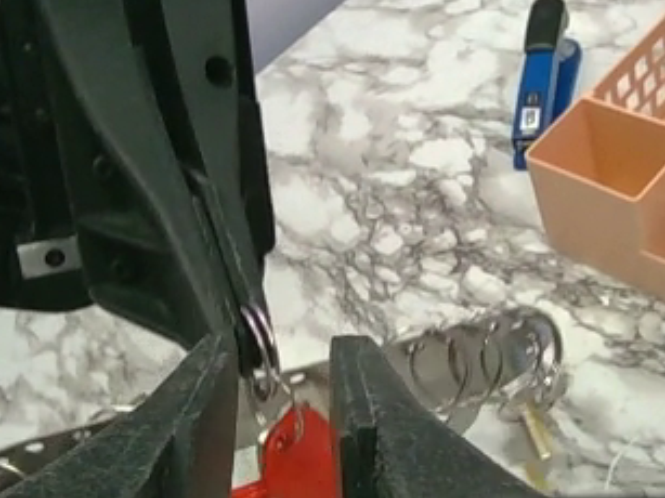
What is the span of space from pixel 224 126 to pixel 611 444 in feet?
1.194

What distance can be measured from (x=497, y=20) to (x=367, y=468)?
767mm

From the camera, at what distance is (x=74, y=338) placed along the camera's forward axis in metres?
0.712

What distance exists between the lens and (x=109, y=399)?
0.653 metres

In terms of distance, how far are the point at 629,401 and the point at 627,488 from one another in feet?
0.181

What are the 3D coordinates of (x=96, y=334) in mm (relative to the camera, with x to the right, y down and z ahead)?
(-196, 71, 706)

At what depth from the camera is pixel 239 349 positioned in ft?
0.630

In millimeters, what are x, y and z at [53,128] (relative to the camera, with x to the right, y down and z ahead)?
(-79, -34, 240)

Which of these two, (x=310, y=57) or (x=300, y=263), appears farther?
(x=310, y=57)

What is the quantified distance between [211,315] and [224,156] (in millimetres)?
44

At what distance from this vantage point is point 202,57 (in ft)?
0.735

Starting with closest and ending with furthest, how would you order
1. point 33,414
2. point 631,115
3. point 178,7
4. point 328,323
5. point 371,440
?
point 371,440, point 178,7, point 631,115, point 328,323, point 33,414

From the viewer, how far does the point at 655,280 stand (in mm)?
535

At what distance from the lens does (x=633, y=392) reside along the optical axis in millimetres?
510

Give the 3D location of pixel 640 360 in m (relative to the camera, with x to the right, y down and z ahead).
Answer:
(0.188, 0.068, 0.522)

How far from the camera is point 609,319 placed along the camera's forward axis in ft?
1.802

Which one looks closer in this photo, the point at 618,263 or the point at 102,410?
the point at 618,263

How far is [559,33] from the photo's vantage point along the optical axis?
67.5 cm

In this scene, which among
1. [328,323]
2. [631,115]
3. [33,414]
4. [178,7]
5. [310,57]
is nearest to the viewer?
[178,7]

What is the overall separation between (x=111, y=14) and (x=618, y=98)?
0.446 m

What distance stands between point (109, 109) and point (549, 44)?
525 mm

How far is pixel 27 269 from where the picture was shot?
0.826 ft

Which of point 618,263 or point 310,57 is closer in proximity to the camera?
point 618,263
